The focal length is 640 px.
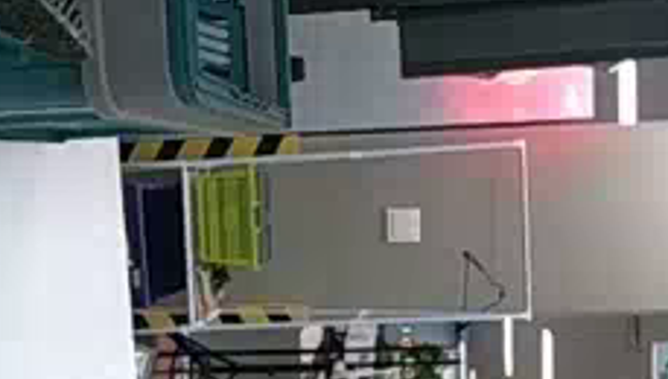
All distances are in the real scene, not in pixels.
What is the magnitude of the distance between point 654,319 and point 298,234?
2.047m

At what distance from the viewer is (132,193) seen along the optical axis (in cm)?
186.1

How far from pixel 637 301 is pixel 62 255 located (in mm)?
2136

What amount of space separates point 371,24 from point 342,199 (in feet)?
2.153

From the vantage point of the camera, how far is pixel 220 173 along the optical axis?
210.3 centimetres

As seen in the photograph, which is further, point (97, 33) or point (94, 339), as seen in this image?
point (94, 339)

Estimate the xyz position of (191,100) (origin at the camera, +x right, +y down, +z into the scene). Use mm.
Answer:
(-75, -46, 336)

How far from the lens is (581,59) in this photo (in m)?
1.659

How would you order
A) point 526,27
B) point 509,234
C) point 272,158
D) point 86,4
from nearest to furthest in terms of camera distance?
point 86,4, point 526,27, point 272,158, point 509,234

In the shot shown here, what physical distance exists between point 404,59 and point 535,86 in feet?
2.849

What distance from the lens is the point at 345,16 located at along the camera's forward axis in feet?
7.827

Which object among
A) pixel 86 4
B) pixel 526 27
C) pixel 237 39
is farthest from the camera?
pixel 526 27

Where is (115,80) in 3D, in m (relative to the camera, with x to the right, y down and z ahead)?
(-0.111, -0.055, 0.327)

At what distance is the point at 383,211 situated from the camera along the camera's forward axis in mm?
2344

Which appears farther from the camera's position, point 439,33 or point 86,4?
point 439,33

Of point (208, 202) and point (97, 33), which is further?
point (208, 202)

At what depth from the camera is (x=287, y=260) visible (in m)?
2.392

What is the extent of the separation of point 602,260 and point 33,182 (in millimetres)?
2095

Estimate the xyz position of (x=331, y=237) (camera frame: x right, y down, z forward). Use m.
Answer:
(-0.010, 0.182, 2.369)

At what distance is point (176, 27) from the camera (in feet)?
1.066

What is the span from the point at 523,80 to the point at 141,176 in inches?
55.29

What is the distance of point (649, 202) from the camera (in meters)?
2.240

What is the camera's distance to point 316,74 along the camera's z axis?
2406mm
